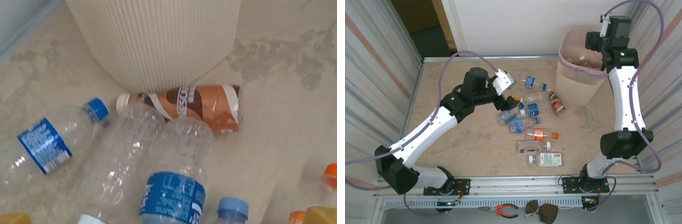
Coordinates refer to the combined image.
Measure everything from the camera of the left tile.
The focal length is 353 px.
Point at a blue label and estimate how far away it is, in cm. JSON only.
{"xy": [48, 145], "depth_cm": 42.0}
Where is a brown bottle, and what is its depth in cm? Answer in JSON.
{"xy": [200, 107], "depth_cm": 41.9}
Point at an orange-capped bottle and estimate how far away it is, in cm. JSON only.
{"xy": [335, 184], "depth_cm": 36.3}
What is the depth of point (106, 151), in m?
0.401
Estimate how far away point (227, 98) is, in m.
0.413
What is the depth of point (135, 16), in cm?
38.2
